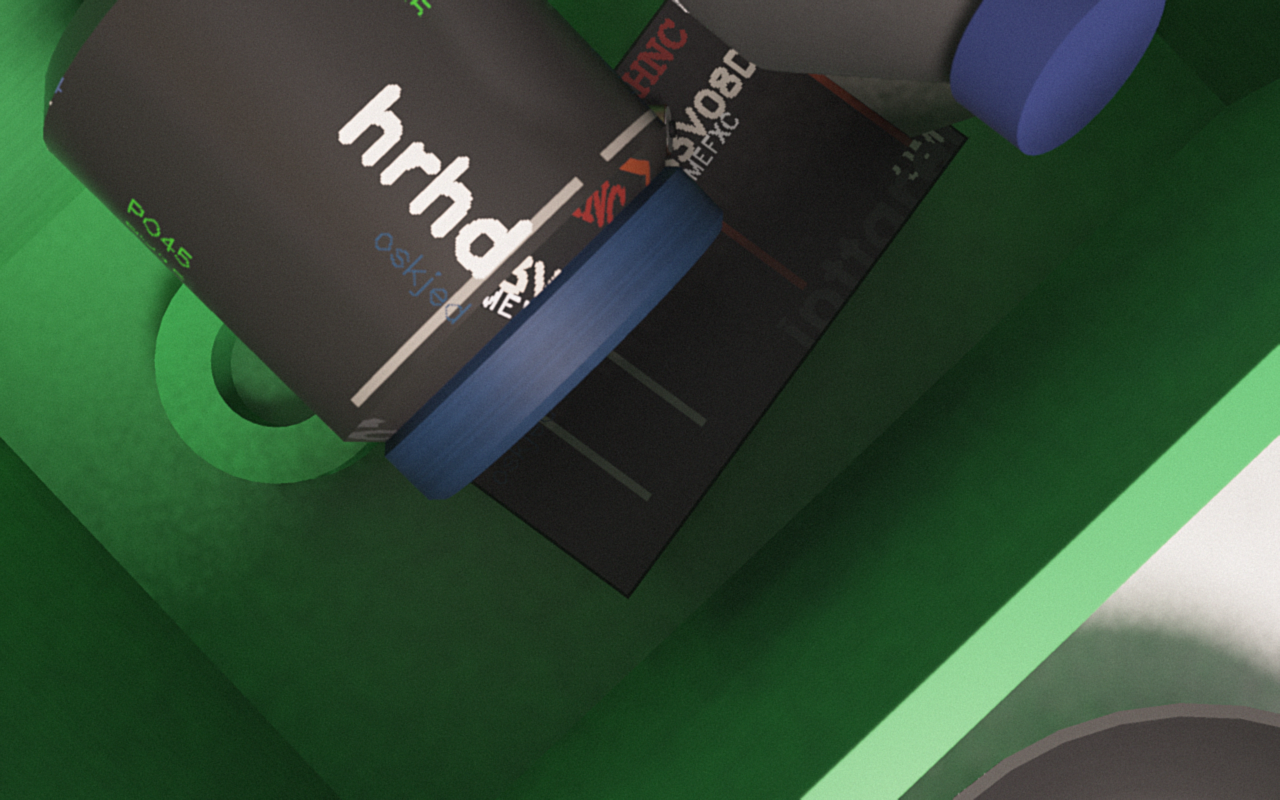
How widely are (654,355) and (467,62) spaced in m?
0.095

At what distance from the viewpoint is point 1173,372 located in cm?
21.5

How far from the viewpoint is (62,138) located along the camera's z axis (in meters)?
0.261

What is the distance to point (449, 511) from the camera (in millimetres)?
402

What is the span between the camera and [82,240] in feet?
1.321

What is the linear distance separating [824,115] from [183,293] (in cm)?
16.2

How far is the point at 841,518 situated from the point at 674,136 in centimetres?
8.8

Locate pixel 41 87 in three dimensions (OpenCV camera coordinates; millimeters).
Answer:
(-128, -67, 338)

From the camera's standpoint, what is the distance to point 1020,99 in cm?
21.8

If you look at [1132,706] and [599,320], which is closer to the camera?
[599,320]

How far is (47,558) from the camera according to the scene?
36.4 cm

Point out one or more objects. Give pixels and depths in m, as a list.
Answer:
- jar (386, 200): 0.246 m

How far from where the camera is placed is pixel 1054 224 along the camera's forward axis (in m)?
0.403

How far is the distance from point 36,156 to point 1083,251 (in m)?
0.250

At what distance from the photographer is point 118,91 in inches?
9.77

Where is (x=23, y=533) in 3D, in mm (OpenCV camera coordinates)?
(-142, 31, 364)

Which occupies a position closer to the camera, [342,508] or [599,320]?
[599,320]

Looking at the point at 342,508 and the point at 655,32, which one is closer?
the point at 655,32
